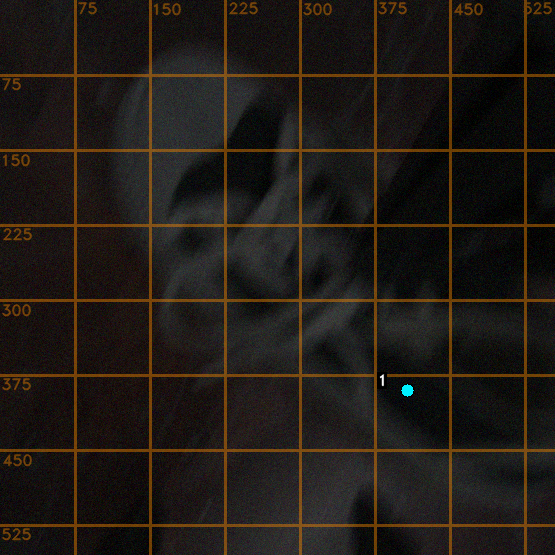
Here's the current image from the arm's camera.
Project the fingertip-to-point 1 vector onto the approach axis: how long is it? 4.3 centimeters
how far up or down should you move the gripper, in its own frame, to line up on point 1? 0.4 centimeters up
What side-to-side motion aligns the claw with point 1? 5.7 centimeters to the right
